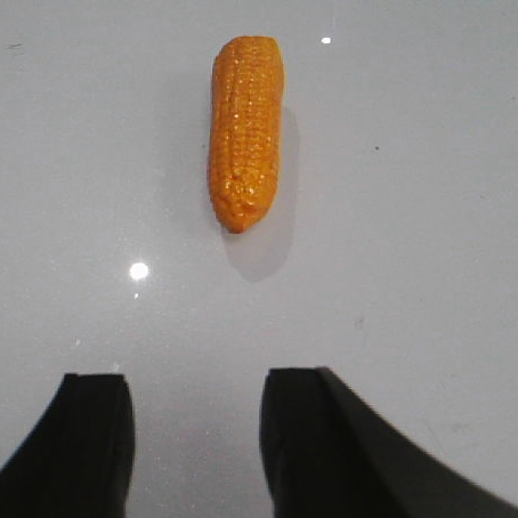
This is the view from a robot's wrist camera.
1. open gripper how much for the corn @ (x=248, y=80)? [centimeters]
3.9 centimeters
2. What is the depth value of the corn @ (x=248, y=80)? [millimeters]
325 millimeters
